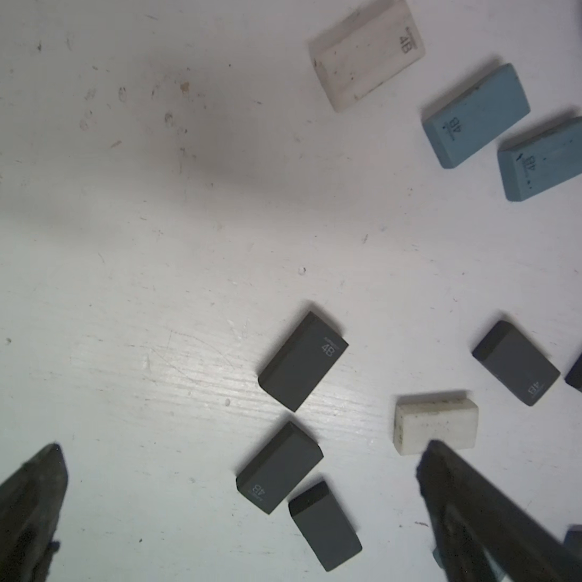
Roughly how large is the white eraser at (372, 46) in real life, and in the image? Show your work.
True span ≈ 4.7 cm
Edges: (321, 81), (412, 19)
Span in pixels = sqrt((412 - 321)^2 + (81 - 19)^2) = 110 px
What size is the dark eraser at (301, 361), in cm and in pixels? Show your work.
True span ≈ 4.4 cm
Edges: (274, 397), (330, 326)
Span in pixels = sqrt((330 - 274)^2 + (397 - 326)^2) = 90 px
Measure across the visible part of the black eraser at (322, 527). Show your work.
True span ≈ 2.5 cm
Edges: (305, 538), (344, 514)
Span in pixels = sqrt((344 - 305)^2 + (538 - 514)^2) = 46 px
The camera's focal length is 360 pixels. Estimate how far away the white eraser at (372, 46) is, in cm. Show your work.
Depth = focal length * true span / span in pixels = 360 * 4.7 / 110 = 15.4 cm
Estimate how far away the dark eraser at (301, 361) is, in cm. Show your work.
Depth = focal length * true span / span in pixels = 360 * 4.4 / 90 = 17.6 cm
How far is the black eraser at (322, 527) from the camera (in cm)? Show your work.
Depth = focal length * true span / span in pixels = 360 * 2.5 / 46 = 19.6 cm
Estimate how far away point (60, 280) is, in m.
0.169
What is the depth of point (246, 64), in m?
0.161
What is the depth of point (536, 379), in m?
0.198
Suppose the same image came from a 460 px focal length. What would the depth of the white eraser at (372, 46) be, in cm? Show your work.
Depth = focal length * true span / span in pixels = 460 * 4.7 / 110 = 19.7 cm
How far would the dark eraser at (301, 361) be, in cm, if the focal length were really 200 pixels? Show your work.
Depth = focal length * true span / span in pixels = 200 * 4.4 / 90 = 9.8 cm
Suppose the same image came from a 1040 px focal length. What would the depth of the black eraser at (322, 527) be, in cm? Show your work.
Depth = focal length * true span / span in pixels = 1040 * 2.5 / 46 = 56.5 cm
